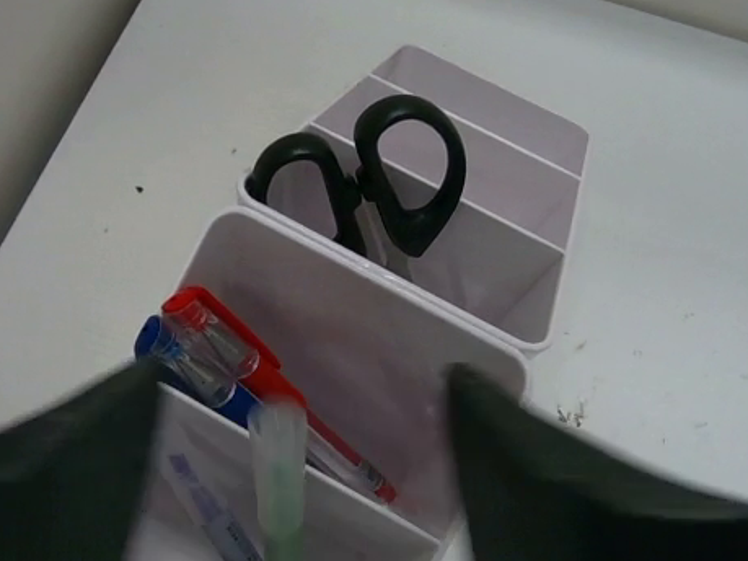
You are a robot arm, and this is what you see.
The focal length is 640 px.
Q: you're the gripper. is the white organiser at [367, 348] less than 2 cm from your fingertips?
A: no
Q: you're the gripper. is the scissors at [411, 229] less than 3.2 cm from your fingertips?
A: no
